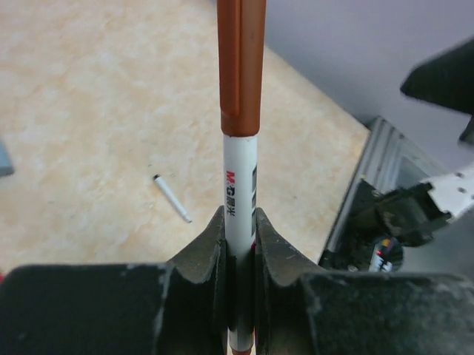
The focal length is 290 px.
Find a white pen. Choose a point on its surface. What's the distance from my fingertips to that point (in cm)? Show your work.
Where the fingertips would meet: pixel (242, 215), depth ≈ 14.9 cm
White pen: pixel (158, 180), depth ≈ 41.5 cm
Ahead = object depth − fingertip depth = 41.5 − 14.9 = 26.6 cm
Right of the fingertips ≈ -11.9 cm
Down from the fingertips ≈ -1.5 cm
Straight-line distance = √(ahead² + right² + down²) = √(26.6² + (-11.9)² + (-1.5)²) = 29.2 cm
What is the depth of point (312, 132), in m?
0.590
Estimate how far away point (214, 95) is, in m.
0.527
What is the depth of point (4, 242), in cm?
32.3
